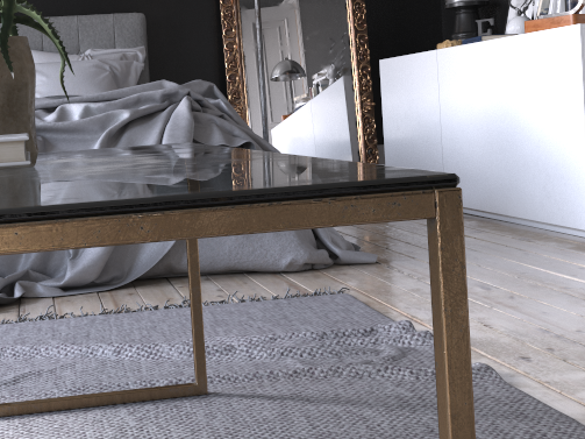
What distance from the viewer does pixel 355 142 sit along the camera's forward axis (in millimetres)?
6910

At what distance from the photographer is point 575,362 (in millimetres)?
2466

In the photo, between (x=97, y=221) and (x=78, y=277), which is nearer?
(x=97, y=221)

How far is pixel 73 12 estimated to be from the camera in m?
6.54

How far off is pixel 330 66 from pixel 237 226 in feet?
20.1

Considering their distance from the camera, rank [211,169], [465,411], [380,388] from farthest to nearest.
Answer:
[380,388]
[211,169]
[465,411]

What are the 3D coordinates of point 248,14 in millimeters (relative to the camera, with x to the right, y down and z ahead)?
(-289, -1347, 6727)

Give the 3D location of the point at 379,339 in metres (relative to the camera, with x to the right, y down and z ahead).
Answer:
(0.22, 0.31, 2.70)

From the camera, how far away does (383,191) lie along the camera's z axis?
855mm

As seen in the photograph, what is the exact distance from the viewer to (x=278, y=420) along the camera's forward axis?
6.87 ft

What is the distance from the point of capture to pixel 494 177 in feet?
16.8

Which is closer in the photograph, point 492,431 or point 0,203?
point 0,203

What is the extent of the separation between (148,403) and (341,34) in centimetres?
495

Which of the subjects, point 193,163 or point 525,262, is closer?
point 193,163

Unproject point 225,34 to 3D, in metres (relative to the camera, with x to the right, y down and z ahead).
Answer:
(-0.44, -1.21, 6.67)

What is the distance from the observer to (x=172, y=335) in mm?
2919

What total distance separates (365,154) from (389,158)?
0.39 metres

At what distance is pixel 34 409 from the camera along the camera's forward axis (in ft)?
7.24

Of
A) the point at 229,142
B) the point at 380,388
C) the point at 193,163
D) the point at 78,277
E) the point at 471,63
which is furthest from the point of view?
the point at 471,63

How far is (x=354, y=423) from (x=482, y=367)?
43 cm

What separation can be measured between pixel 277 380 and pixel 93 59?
13.3ft

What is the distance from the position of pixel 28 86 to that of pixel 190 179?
0.57 metres

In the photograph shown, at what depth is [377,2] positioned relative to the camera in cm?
705
